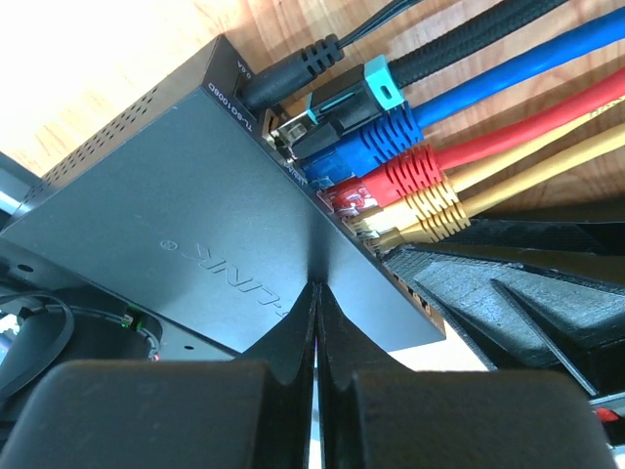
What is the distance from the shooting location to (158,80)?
0.109 metres

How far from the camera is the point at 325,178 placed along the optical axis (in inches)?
4.50

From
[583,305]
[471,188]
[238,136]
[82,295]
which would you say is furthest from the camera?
[82,295]

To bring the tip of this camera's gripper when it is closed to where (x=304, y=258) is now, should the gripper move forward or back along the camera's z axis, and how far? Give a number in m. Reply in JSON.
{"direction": "back", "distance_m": 0.019}

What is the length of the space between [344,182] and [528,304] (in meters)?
0.072

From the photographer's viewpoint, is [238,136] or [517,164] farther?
[517,164]

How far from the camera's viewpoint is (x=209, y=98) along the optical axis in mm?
84

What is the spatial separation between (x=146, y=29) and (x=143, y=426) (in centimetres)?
10.2

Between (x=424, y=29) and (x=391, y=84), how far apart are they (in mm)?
21

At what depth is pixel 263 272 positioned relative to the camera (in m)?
0.137

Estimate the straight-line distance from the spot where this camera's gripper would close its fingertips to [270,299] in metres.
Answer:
0.019

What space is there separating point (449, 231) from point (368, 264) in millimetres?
30

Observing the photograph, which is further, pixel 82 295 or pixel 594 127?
pixel 82 295

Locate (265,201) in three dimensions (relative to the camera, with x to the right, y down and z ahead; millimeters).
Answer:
(-16, -10, 110)

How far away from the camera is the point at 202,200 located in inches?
4.34

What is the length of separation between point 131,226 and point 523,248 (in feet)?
0.415

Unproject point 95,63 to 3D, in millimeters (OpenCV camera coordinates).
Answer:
(-63, -49, 106)

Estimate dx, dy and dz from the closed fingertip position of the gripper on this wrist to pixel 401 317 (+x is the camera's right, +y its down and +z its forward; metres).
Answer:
(0.034, 0.012, 0.004)

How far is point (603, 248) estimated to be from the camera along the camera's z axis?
0.123 m

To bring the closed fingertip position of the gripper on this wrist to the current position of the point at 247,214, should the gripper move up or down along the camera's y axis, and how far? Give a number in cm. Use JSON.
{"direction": "up", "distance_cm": 2.7}

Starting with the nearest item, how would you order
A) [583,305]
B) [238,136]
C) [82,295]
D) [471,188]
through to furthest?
[238,136], [583,305], [471,188], [82,295]

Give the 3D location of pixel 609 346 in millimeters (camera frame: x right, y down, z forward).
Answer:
(95, 36, 124)

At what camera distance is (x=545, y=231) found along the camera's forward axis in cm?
12.7

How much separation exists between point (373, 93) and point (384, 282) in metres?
0.067

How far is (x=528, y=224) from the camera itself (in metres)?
0.128

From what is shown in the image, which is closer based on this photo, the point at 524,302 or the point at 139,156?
the point at 139,156

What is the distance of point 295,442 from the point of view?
58mm
